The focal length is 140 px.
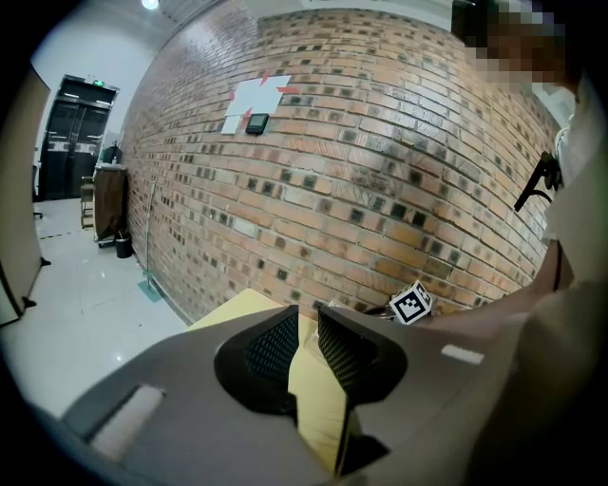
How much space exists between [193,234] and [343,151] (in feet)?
2.75

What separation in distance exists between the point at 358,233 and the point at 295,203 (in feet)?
0.77

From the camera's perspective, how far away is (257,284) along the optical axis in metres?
0.60

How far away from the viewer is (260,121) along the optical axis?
46.3 cm

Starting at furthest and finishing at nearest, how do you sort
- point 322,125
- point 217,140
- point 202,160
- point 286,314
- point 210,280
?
point 210,280, point 202,160, point 217,140, point 322,125, point 286,314

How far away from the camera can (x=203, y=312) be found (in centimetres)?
78.3

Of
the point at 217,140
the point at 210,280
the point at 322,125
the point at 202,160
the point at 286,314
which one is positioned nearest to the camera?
the point at 286,314

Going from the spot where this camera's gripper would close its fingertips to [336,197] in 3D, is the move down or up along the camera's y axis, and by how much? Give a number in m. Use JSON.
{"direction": "up", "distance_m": 0.187}

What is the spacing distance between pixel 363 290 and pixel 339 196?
0.34 meters

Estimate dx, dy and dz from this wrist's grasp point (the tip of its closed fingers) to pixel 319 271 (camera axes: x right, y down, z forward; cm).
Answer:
(4.1, 6.2, 39.6)

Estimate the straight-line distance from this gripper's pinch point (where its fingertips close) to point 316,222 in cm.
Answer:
38.8

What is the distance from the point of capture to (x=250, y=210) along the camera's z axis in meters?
0.55

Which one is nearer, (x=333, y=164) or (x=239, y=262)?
(x=333, y=164)

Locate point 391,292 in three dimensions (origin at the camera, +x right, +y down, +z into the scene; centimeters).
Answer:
(30.2, 19.0, 44.3)

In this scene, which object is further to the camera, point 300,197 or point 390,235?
point 300,197

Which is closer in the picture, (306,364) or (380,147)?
(306,364)

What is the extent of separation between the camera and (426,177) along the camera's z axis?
35.6 centimetres

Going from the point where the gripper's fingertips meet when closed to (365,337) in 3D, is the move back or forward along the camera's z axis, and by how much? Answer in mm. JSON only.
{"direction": "back", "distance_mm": 54}

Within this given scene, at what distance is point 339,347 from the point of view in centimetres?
7.4

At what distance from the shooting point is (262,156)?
19.56 inches

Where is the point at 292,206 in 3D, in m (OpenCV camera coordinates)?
(-0.049, -0.115, 0.497)

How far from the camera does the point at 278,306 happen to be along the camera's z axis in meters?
0.56

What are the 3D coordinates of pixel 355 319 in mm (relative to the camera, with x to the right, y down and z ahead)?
(29, 47, 74)

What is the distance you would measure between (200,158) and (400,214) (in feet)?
3.06

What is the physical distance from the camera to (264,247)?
0.56 metres

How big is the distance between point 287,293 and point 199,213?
60.8 centimetres

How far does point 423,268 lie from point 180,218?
121.1cm
